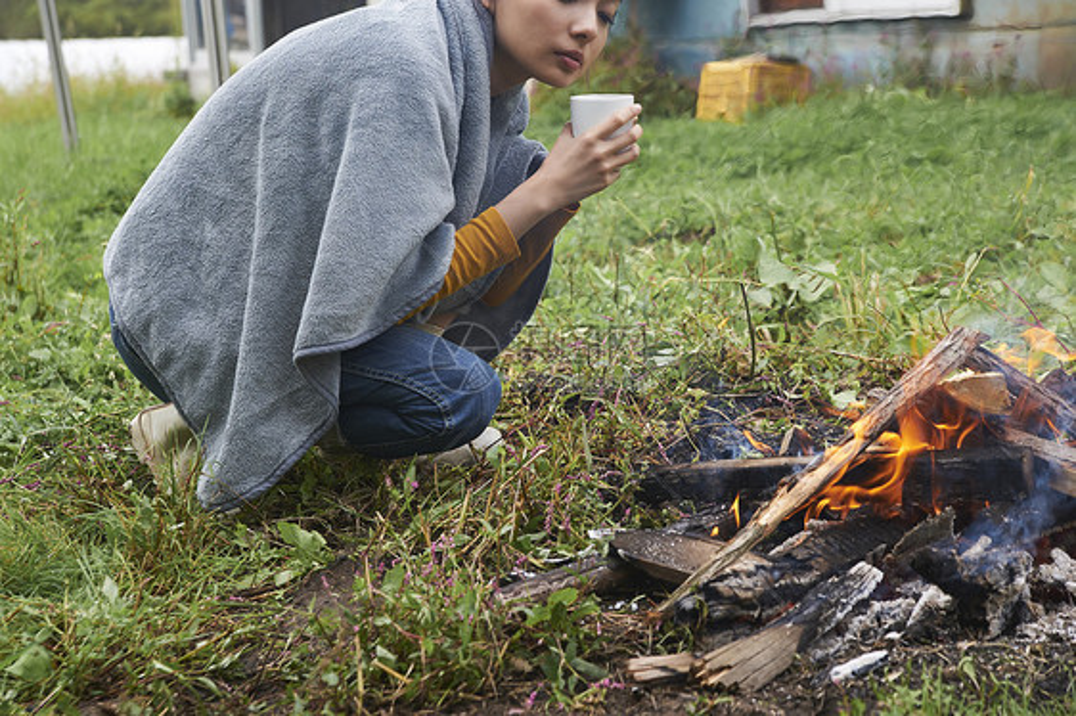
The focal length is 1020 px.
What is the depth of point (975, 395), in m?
2.133
